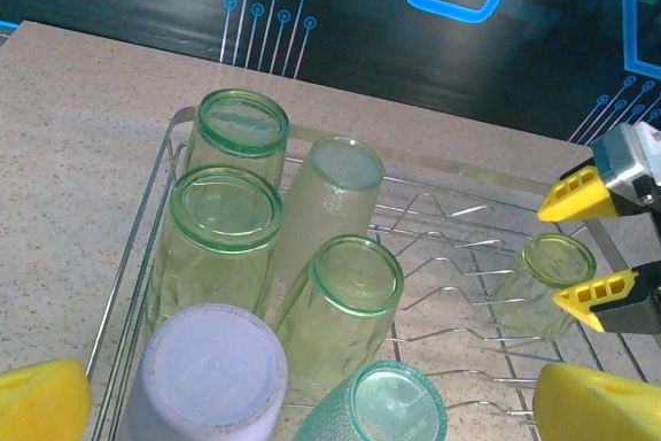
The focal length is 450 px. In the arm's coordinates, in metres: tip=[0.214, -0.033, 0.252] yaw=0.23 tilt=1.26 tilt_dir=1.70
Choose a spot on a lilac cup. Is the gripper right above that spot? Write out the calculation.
Lilac cup: at (207, 389)
Spot straight below the gripper: below the image
Offset right in the image ≈ -0.015 m
Offset up in the image ≈ 0.033 m
Image right, in the arm's axes = (cos(yaw), sin(yaw)) = (cos(0.23), sin(0.23)) = (0.974, 0.228)
Image up, in the arm's axes = (-sin(yaw), cos(yaw)) = (-0.228, 0.974)
Move = offset right × image right + offset up × image up = -0.015 × (0.974, 0.228) + 0.033 × (-0.228, 0.974) = (-0.022, 0.029) m
Target = tip + move = (0.214, -0.033) + (-0.022, 0.029) = (0.192, -0.004) m
Length of the move = √((-0.022)² + 0.029²) = 0.036 m
Lined up (within 0.02 m)? 0.036 ≥ 0.02, so no
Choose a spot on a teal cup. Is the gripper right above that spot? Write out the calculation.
Teal cup: at (383, 423)
Spot straight below the gripper: below the image
Offset right in the image ≈ 0.073 m
Offset up in the image ≈ 0.041 m
Image right, in the arm's axes = (cos(yaw), sin(yaw)) = (cos(0.23), sin(0.23)) = (0.974, 0.228)
Image up, in the arm's axes = (-sin(yaw), cos(yaw)) = (-0.228, 0.974)
Move = offset right × image right + offset up × image up = 0.073 × (0.974, 0.228) + 0.041 × (-0.228, 0.974) = (0.062, 0.057) m
Target = tip + move = (0.214, -0.033) + (0.062, 0.057) = (0.276, 0.024) m
Length of the move = √(0.062² + 0.057²) = 0.084 m
Lined up (within 0.02 m)? 0.084 ≥ 0.02, so no
